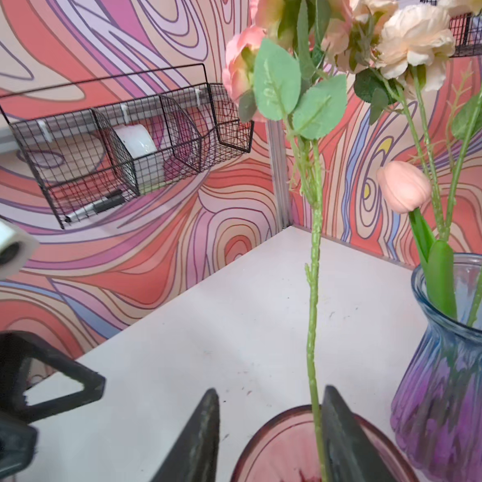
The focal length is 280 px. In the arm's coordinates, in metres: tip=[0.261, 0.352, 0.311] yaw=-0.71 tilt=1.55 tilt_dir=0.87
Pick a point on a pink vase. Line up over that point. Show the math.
Pink vase: at (272, 464)
Where the gripper would land: below the image
Offset right in the image: about -0.009 m
Offset up in the image: about 0.028 m
Image right, in the arm's axes = (cos(yaw), sin(yaw)) = (cos(-0.71), sin(-0.71)) = (0.758, -0.652)
Image up, in the arm's axes = (-sin(yaw), cos(yaw)) = (0.652, 0.758)
Move = offset right * image right + offset up * image up = -0.009 * (0.758, -0.652) + 0.028 * (0.652, 0.758) = (0.011, 0.027) m
New position = tip + move = (0.261, 0.352) + (0.011, 0.027) = (0.272, 0.379) m
Length of the move = sqrt(0.011^2 + 0.027^2) = 0.029 m
Already lined up (within 0.02 m)? 0.029 >= 0.02, so no
